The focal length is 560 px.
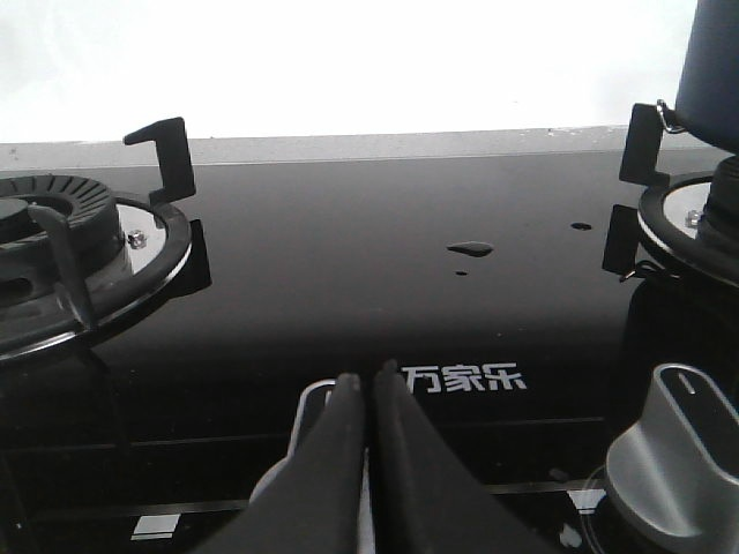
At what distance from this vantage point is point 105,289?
10.70 inches

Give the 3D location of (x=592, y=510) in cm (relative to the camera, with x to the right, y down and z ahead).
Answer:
(6.5, 7.6, 16.7)

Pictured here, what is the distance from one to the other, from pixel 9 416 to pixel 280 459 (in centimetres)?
10.5

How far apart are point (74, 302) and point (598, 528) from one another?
0.217 meters

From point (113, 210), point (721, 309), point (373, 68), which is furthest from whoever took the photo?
point (373, 68)

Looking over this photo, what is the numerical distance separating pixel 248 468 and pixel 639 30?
51.6 cm

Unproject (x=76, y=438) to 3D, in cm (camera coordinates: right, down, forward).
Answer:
(-10.2, 6.5, 19.8)

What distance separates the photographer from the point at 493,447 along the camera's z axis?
0.621 ft

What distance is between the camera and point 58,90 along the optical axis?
0.512m

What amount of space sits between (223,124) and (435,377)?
1.291 ft

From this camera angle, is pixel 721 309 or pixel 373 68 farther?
pixel 373 68

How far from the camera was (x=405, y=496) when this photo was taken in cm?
6.6

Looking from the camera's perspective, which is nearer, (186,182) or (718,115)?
(718,115)

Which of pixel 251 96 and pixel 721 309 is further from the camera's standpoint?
pixel 251 96

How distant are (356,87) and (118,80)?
0.213m

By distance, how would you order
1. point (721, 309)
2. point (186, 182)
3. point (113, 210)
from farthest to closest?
point (186, 182) > point (113, 210) > point (721, 309)

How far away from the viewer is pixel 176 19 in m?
0.490

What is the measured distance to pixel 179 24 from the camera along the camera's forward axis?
492mm

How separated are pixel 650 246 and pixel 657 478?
18.3 centimetres

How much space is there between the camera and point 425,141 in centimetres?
52.1

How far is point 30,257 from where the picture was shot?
0.843ft

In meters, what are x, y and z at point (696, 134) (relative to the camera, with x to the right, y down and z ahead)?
(0.164, -0.059, 0.287)

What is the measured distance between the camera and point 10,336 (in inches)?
9.43
